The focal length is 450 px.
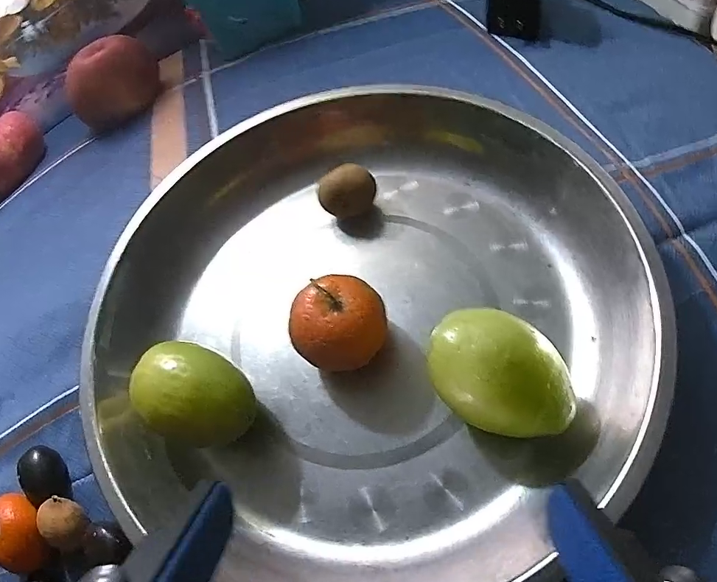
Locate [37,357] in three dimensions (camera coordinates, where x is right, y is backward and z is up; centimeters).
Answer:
(-18.8, -21.4, -3.0)

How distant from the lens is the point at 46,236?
0.867ft

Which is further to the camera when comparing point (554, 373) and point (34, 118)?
point (34, 118)

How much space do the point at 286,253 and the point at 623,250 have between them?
0.147 metres

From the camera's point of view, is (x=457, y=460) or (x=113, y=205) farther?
(x=113, y=205)

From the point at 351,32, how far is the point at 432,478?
1.017 ft

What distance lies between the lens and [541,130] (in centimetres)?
18.0

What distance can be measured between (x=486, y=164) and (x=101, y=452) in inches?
8.11

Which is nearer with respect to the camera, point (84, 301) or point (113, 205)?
point (84, 301)

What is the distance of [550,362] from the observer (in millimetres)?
133

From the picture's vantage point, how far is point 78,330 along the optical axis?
8.45 inches

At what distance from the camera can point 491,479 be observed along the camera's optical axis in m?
0.145

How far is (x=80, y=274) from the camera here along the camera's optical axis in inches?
9.22

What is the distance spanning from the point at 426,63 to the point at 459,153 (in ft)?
0.339

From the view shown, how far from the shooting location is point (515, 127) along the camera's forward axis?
186mm

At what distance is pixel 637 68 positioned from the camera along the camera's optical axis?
246 millimetres

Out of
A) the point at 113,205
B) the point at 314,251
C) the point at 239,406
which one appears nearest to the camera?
the point at 239,406

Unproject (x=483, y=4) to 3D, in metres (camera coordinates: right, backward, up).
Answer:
(0.095, -0.307, 0.239)

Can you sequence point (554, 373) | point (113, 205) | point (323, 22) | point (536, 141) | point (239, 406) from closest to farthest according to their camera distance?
point (554, 373), point (239, 406), point (536, 141), point (113, 205), point (323, 22)

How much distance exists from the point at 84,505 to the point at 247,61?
31.1 cm

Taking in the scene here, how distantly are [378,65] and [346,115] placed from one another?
8.8 cm

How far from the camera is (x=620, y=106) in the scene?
8.93 inches

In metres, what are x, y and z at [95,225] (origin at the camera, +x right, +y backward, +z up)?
(-0.167, -0.252, 0.047)
